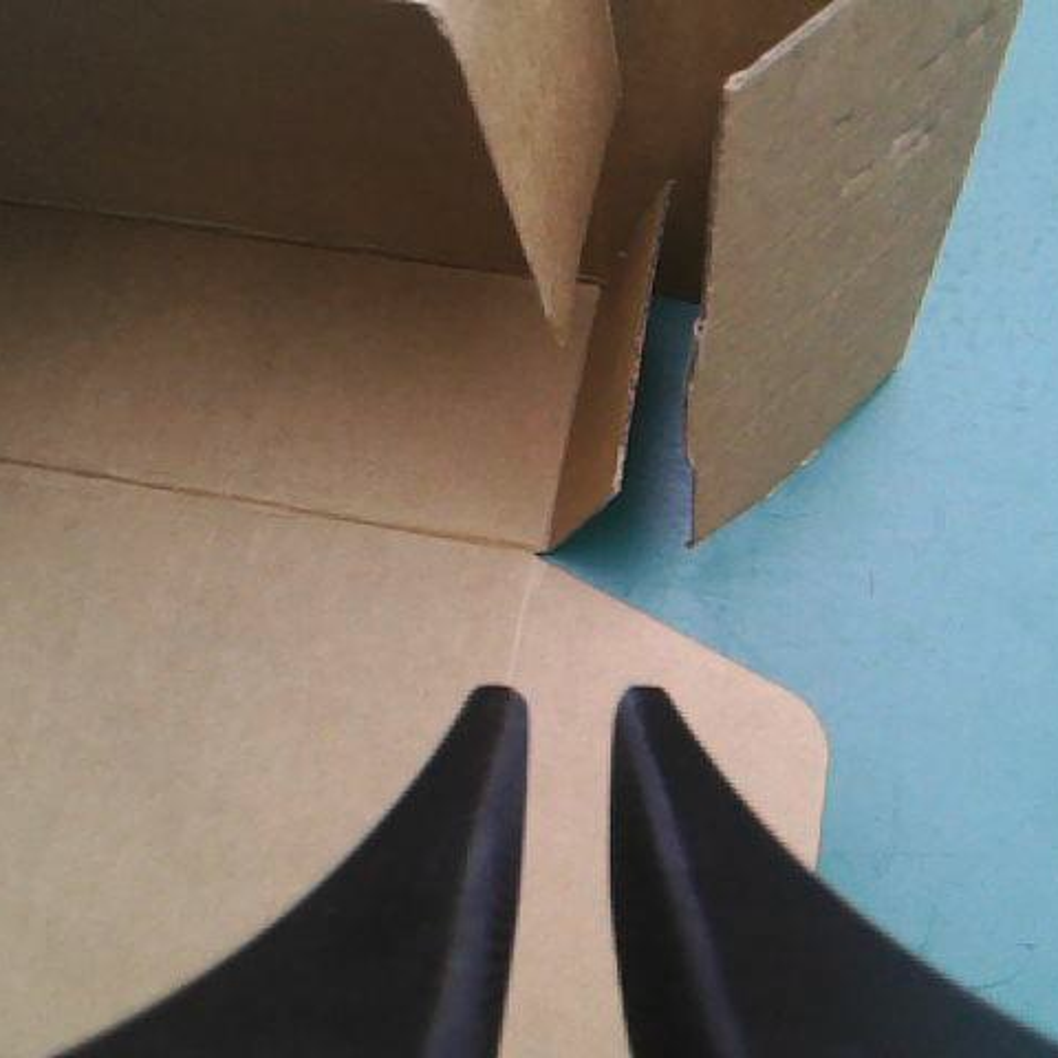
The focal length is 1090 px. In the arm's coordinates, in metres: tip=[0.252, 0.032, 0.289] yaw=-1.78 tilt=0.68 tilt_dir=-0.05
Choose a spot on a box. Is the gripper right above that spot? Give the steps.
Box: pixel (252, 298)
Where the gripper would land: (642, 804)
Offset right in the picture ~ -0.137 m
Offset up in the picture ~ 0.170 m
Picture right, in the arm's axes = (cos(yaw), sin(yaw)) = (cos(-1.78), sin(-1.78)) = (-0.208, -0.978)
Picture up, in the arm's axes = (-sin(yaw), cos(yaw)) = (0.978, -0.208)
Move = offset right * picture right + offset up * picture up = -0.137 * (-0.208, -0.978) + 0.170 * (0.978, -0.208) = (0.195, 0.099) m
Goal = tip + move = (0.252, 0.032) + (0.195, 0.099) = (0.447, 0.131) m
Length of the move = sqrt(0.195**2 + 0.099**2) = 0.219 m
Lined up (within 0.02 m)? 0.219 >= 0.02, so no
